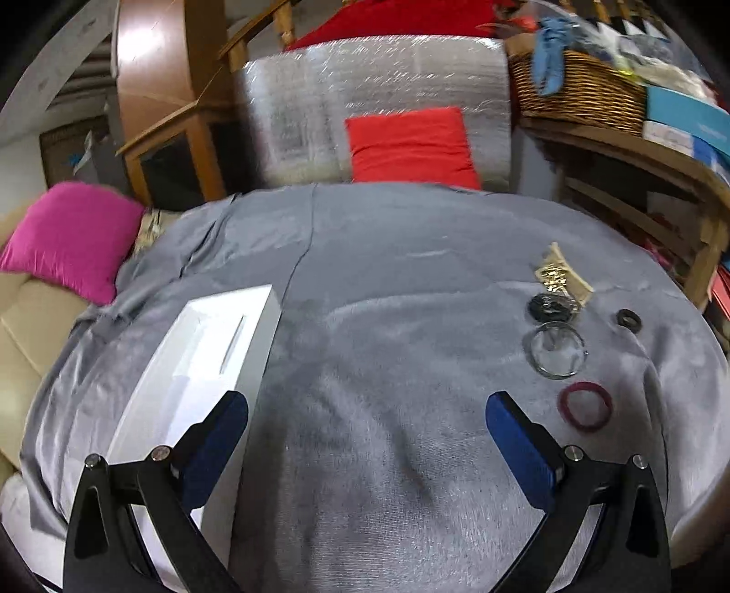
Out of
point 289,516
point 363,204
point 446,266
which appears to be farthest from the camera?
point 363,204

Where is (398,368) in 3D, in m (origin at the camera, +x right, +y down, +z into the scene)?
(0.032, 0.052, 0.257)

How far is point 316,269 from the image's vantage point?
17.43 inches

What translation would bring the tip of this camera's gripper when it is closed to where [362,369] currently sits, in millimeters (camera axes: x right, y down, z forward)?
(-1, 20, 133)

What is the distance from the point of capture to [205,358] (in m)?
0.290

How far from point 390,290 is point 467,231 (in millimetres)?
236

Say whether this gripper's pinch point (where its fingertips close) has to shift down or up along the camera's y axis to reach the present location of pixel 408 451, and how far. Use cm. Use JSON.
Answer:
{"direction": "down", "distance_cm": 6.9}

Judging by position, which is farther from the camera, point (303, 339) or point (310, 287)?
point (310, 287)

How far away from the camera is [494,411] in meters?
0.098

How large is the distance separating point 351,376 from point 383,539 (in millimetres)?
152

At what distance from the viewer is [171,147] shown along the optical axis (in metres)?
0.689

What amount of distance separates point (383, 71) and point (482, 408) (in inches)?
41.31

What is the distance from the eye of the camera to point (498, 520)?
0.133m

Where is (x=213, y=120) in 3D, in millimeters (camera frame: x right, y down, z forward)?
(-535, -683, 714)

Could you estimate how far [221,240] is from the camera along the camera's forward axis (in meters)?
0.587

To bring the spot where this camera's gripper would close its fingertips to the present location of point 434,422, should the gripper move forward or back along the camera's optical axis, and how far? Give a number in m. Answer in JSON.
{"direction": "forward", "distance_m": 0.075}

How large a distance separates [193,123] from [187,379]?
34.68 inches

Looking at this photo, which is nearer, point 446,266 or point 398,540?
point 398,540

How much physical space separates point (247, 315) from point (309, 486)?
228 millimetres

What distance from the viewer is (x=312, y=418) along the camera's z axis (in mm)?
225

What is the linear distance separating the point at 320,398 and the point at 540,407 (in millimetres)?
195

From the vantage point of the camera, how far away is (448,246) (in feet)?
1.433

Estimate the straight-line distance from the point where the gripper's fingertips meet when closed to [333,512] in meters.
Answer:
0.110

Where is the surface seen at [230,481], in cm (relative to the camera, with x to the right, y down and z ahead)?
(-10.0, 12.7, 16.4)

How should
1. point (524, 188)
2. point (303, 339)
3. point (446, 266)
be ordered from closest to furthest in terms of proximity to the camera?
point (303, 339)
point (446, 266)
point (524, 188)

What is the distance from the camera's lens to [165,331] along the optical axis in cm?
36.4

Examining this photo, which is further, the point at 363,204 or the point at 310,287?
the point at 363,204
